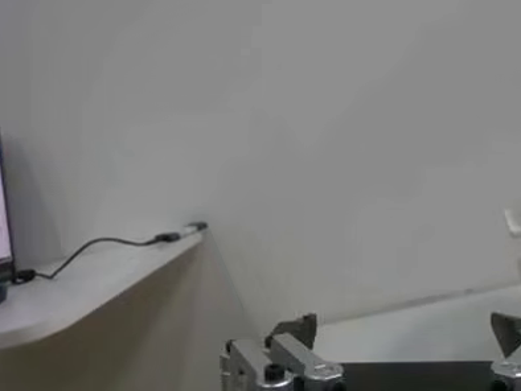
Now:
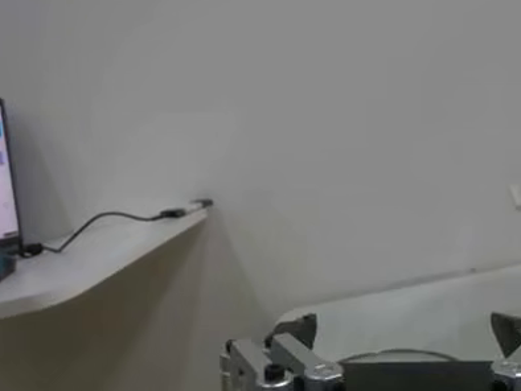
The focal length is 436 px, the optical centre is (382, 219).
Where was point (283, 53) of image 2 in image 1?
[278, 77]
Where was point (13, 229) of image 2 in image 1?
[6, 254]
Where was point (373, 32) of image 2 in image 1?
[367, 56]
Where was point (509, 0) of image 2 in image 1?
[502, 24]
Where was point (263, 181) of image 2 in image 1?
[259, 204]
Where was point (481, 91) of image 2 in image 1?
[476, 114]
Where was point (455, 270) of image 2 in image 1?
[452, 291]
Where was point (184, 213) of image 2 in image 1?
[178, 237]
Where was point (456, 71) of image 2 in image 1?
[451, 94]
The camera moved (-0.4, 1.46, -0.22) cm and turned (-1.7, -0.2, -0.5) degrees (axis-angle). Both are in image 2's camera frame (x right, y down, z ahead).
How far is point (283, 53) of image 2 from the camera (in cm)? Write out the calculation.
In image 1: (278, 77)
Lens distortion: small
With the camera's turn undone = (278, 77) rotated by (1.7, 0.2, 0.5) degrees = (280, 62)
Parallax in y = 62 - 53 = 9 px, too small to triangulate
Estimated depth ≈ 67.3 cm
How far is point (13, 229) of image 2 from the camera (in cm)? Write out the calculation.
In image 1: (6, 254)
Lens distortion: too large to triangulate
Estimated depth ≈ 68.8 cm
